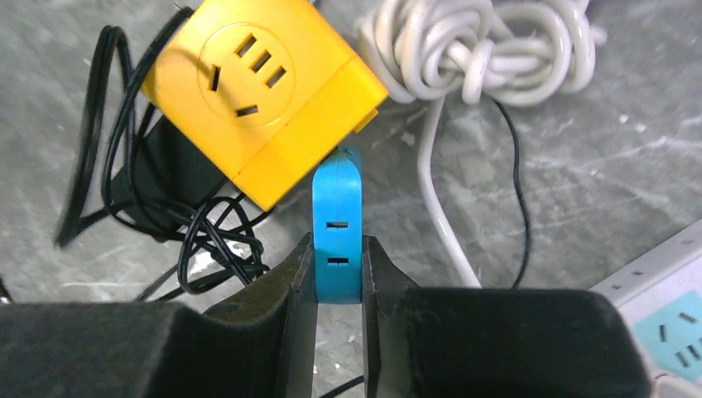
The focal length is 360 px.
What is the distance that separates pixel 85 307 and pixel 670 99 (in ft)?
0.89

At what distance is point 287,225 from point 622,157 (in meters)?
0.20

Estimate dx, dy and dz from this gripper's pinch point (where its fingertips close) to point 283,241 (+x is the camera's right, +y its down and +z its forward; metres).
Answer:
(-0.038, 0.007, 0.061)

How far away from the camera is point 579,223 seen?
0.656 feet

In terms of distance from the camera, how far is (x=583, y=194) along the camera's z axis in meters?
0.20

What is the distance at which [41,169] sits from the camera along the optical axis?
22.4 cm

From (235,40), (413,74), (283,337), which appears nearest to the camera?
(283,337)

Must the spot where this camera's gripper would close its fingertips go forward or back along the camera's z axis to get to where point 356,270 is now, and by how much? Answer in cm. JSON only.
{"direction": "back", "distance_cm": 2.6}

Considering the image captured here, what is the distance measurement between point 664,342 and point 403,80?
172 millimetres

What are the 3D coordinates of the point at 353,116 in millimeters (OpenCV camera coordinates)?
(-1, -25, 112)

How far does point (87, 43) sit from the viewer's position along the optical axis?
0.23m

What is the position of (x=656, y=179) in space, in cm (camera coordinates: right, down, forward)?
(16.7, -1.0, 19.9)

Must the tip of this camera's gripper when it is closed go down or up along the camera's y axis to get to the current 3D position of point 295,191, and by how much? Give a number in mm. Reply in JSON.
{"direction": "up", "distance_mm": 22}

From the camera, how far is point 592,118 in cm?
20.3

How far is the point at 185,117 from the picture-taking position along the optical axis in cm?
11.1

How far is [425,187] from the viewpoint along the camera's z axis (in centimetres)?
19.9

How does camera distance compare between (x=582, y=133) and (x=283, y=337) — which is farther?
(x=582, y=133)

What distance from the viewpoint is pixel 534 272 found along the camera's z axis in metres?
0.20

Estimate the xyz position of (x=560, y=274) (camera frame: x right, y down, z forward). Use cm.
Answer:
(11.3, 4.3, 19.9)

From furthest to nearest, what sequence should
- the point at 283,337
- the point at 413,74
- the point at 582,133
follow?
the point at 582,133 > the point at 413,74 > the point at 283,337

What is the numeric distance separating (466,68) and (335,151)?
8.0 cm

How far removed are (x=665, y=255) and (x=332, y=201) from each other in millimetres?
177

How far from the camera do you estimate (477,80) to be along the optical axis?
0.532 ft

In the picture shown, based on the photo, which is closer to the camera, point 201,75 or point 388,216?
point 201,75

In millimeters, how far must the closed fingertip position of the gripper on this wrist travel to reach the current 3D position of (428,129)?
95

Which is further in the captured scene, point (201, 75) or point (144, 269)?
point (144, 269)

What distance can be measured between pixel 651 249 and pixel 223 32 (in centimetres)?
23.0
